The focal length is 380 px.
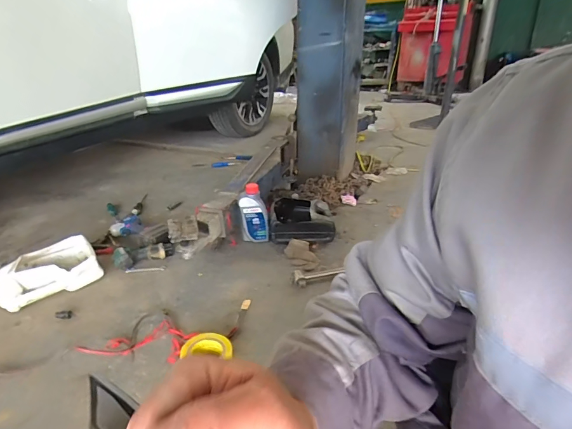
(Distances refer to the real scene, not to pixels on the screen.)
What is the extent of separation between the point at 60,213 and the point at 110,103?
1.892ft

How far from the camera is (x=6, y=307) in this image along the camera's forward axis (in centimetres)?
102.9

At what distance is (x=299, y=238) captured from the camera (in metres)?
1.37

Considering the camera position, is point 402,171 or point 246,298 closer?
point 246,298

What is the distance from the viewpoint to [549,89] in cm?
19.5

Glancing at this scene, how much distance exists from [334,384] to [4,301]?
3.808 feet

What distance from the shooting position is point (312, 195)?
5.581 feet

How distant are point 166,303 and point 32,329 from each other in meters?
0.37

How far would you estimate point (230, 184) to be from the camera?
1.49m

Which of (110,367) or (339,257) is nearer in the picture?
(110,367)

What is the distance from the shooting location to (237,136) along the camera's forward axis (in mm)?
2759

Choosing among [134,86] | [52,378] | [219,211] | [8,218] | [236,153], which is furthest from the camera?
[236,153]

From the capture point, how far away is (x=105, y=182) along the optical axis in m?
1.96

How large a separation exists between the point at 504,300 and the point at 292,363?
137 mm

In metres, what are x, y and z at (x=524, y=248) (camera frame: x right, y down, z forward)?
(0.107, 0.015, 0.181)

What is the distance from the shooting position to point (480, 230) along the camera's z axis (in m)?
0.19

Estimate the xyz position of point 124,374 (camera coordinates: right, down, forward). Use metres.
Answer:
(-0.381, 0.375, 0.861)

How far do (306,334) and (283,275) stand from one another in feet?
3.05

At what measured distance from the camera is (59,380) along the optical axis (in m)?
0.81

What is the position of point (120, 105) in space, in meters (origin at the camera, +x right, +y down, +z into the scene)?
(-0.823, -0.544, 1.815)

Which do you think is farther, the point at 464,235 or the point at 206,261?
the point at 206,261

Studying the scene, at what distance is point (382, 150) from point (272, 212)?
1.30 meters

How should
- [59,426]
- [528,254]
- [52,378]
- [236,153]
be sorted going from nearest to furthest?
[528,254]
[59,426]
[52,378]
[236,153]
